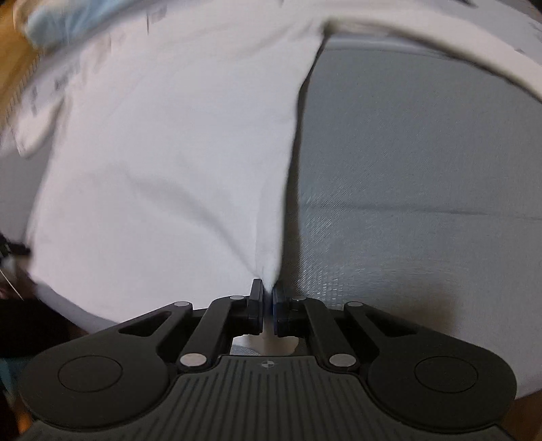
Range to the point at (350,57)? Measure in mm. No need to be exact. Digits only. 231
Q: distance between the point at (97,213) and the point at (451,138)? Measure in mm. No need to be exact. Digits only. 393
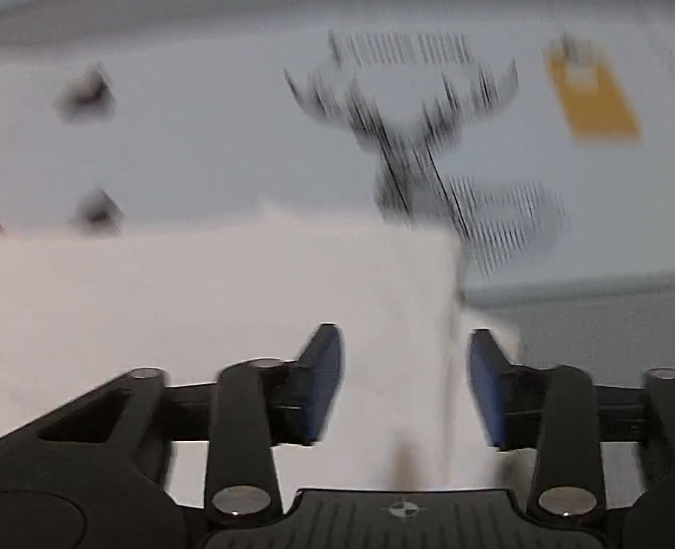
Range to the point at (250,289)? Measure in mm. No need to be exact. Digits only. 326
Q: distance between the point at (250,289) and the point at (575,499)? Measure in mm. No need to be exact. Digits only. 281
